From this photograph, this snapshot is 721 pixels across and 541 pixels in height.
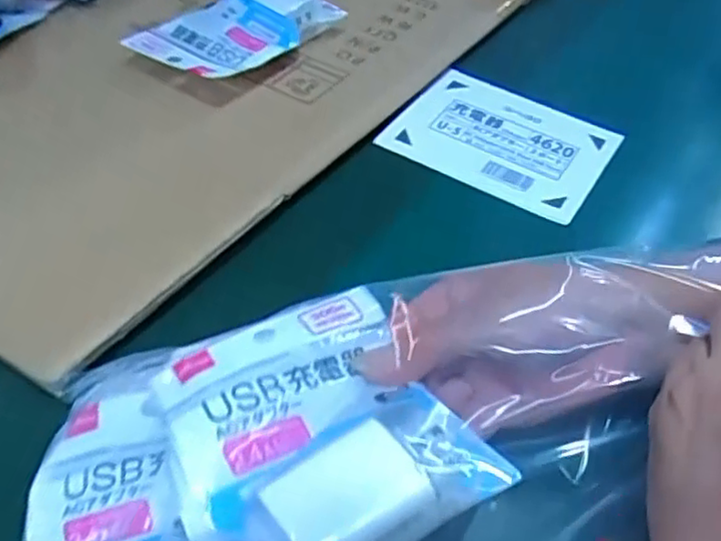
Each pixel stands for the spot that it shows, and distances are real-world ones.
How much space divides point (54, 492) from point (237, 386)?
0.291 feet

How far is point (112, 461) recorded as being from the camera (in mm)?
292

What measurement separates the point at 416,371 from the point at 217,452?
0.08 m

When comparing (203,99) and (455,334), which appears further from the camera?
(203,99)

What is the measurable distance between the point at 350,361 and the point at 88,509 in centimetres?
11.5

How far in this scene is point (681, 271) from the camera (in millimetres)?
268

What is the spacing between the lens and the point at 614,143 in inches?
18.55

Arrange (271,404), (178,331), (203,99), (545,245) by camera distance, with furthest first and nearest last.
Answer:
(203,99)
(545,245)
(178,331)
(271,404)

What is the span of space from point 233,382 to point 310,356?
0.104 feet

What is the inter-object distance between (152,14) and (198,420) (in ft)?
1.42

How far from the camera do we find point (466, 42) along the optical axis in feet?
1.84

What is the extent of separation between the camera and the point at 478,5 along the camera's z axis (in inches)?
22.58

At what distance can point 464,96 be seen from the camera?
0.51m

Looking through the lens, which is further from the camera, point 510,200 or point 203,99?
point 203,99

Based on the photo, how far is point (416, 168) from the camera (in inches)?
18.25

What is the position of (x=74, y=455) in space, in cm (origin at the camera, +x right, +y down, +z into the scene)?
(-11.4, 7.7, 29.6)

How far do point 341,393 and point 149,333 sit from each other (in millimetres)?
144

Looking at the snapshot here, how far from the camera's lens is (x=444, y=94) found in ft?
1.66

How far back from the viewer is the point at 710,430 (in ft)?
0.61

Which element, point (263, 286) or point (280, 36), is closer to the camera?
point (263, 286)

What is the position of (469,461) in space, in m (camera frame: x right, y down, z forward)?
(0.038, 0.065, 0.223)

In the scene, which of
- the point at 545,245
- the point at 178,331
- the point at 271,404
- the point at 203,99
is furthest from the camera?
the point at 203,99

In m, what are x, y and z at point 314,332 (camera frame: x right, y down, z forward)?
(-0.018, 0.026, 0.287)
